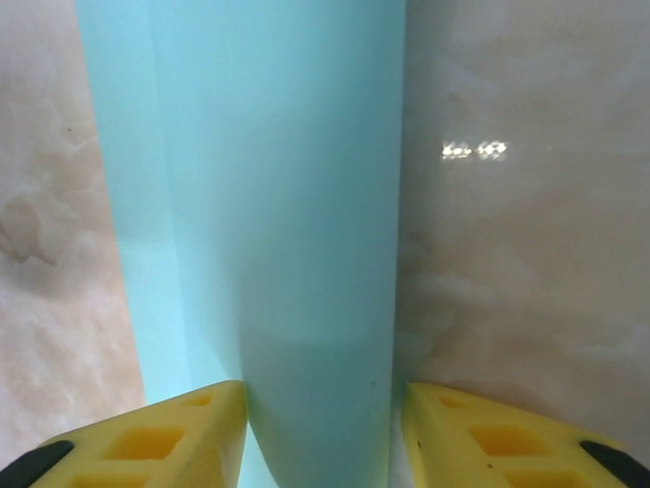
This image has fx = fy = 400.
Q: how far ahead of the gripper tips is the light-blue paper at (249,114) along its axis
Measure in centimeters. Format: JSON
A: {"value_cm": 1.9}
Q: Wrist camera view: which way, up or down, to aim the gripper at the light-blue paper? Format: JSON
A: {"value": "up"}
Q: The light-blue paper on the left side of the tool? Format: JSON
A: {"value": true}
